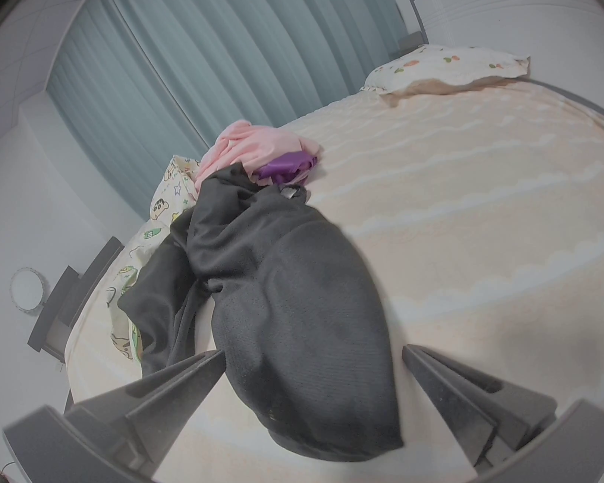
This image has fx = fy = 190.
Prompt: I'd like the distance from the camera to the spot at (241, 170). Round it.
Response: 0.24 metres.

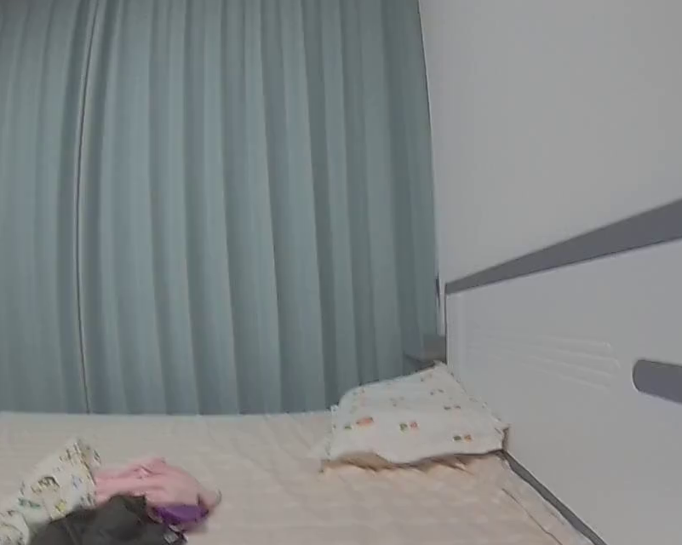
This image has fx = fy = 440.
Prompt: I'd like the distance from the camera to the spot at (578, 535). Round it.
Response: 0.52 metres.

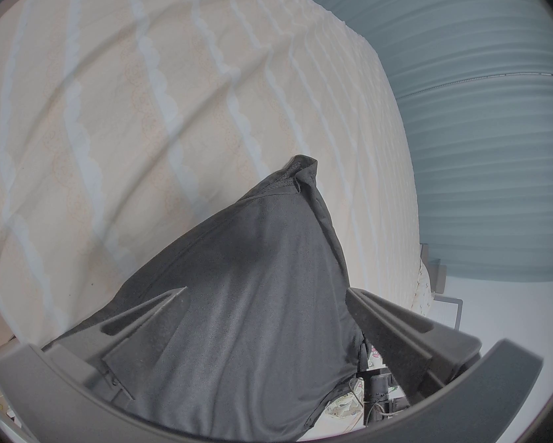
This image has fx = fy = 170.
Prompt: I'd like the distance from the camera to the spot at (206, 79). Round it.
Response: 0.13 metres.

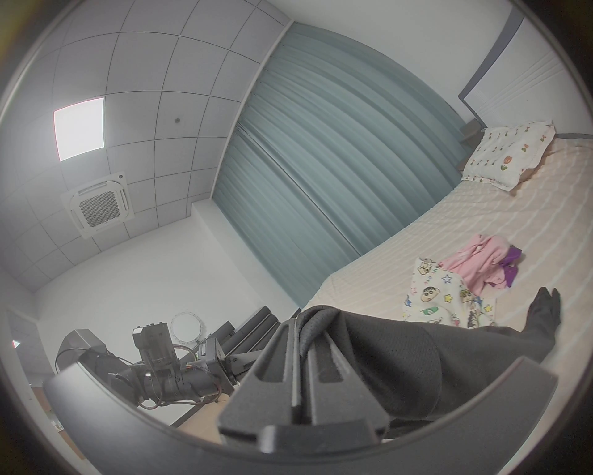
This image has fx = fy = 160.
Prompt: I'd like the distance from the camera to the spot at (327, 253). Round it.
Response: 2.07 metres.

